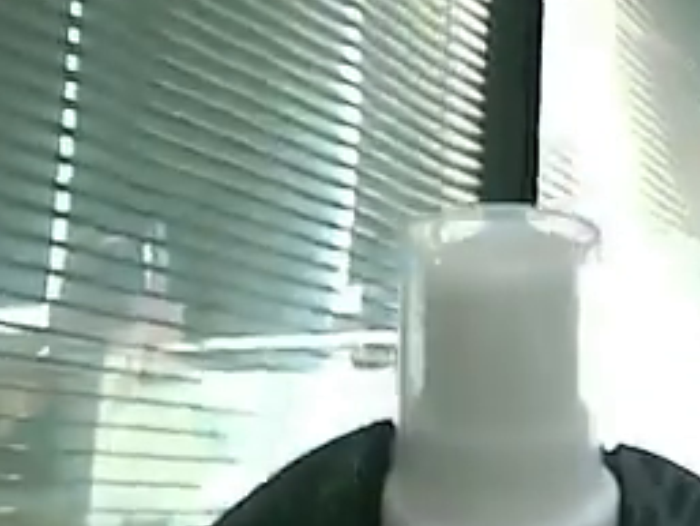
**Question:** Give the depth of the surface at column 28, row 380 relative to the camera. Report lengths in cm. Use a full sentence.
**Answer:** The distance between the lens and the surface at column 28, row 380 is 96.4 cm.

**Question:** camera distance: the surface at column 4, row 358 less than the surface at column 268, row 91?
**Answer:** yes

**Question:** The surface at column 216, row 94 — depth, in cm? Use a full sentence.
**Answer:** The depth of the surface at column 216, row 94 is 113.9 cm.

**Question:** Determine whether the surface at column 197, row 205 or the surface at column 366, row 238 is closer to the camera. Use a full sentence.
**Answer:** The surface at column 197, row 205 and the surface at column 366, row 238 differ in depth, and the closer of them is the surface at column 197, row 205.

**Question:** How far off is the surface at column 366, row 238 from the surface at column 4, row 358, in cm? Use a full sentence.
**Answer:** In the real scene, the surface at column 4, row 358 and the surface at column 366, row 238 are separated by 43.2 cm, point to point.

